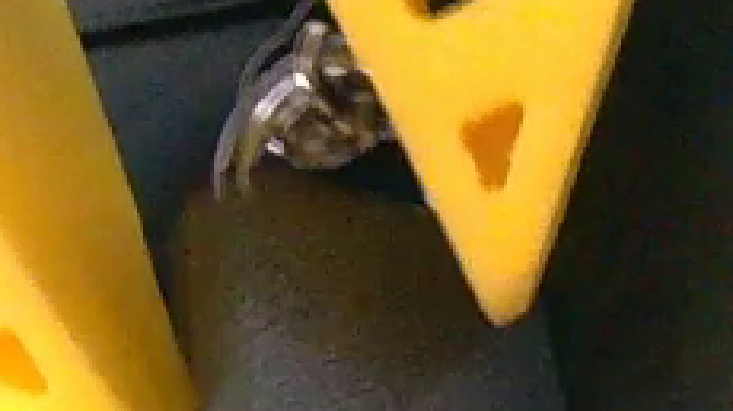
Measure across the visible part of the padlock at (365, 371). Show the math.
True span ≈ 2.9 cm
Endpoints: (198, 381), (551, 360)
Span in pixels = sqrt((551 - 198)^2 + (381 - 360)^2) = 354 px
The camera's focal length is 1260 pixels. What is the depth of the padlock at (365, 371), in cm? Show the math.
Distance from the camera = focal length * true span / span in pixels = 1260 * 2.9 / 354 = 10.3 cm
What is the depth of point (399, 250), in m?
0.107
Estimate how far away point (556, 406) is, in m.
0.105
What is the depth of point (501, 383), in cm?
10.3
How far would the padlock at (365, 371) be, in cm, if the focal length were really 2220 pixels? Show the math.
Distance from the camera = focal length * true span / span in pixels = 2220 * 2.9 / 354 = 18.2 cm
